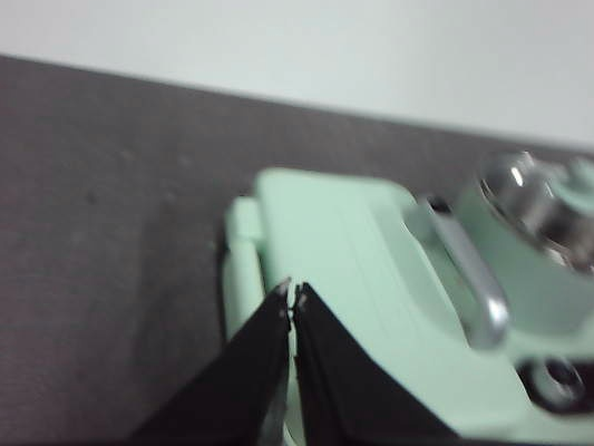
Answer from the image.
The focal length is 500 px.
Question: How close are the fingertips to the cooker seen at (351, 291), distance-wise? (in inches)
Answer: 10.2 inches

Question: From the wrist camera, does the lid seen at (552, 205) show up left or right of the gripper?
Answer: Right

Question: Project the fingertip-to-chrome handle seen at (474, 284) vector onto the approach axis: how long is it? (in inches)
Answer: 8.2 inches

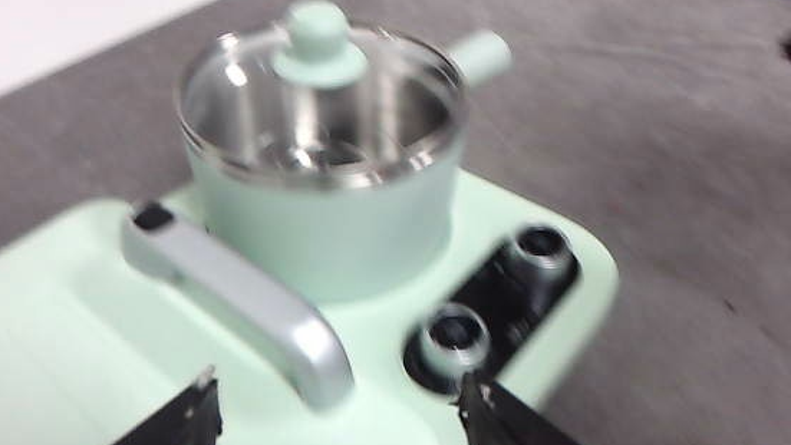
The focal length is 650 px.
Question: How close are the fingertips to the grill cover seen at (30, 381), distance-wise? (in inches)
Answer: 8.8 inches

